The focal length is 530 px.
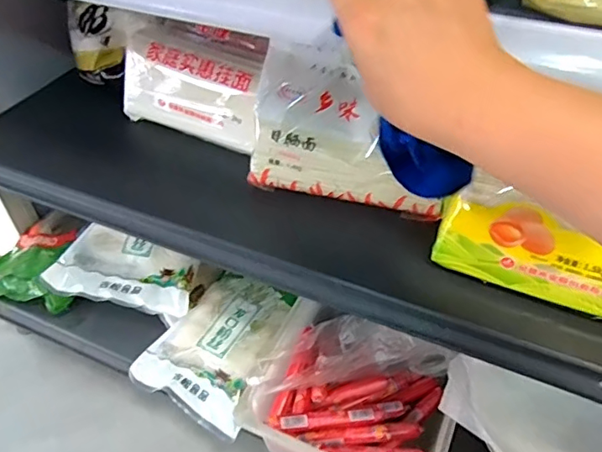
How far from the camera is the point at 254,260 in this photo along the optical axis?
1.978 feet

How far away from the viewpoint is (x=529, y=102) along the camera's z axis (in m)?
0.27

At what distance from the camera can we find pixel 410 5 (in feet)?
0.94

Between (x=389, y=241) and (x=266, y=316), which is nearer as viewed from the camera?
(x=389, y=241)

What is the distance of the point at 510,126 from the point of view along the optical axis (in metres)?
0.27

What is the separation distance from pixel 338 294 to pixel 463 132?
33.0 centimetres

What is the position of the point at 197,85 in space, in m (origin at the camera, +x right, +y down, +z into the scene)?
(-0.138, -0.188, 0.705)

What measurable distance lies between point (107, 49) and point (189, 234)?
362mm

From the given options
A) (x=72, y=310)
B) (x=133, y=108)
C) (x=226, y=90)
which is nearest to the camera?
(x=226, y=90)

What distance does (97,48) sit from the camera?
0.79 meters

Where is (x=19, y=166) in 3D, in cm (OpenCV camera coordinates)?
(-37.7, -7.9, 70.7)

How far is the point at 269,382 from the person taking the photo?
0.64 meters

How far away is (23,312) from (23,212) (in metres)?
0.18

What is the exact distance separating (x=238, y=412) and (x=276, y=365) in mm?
72

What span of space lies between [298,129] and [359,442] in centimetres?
39.0

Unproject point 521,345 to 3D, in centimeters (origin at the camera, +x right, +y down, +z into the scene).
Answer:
(21.8, 11.8, 51.9)

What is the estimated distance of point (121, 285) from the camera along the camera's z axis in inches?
31.53

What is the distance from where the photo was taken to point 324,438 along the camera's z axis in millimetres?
664

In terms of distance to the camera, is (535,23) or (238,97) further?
(238,97)

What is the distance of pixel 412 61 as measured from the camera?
0.935 feet

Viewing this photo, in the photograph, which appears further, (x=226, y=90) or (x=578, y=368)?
(x=226, y=90)

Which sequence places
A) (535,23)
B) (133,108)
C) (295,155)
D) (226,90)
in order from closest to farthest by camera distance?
(535,23) < (295,155) < (226,90) < (133,108)

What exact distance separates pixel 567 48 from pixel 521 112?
10.7cm
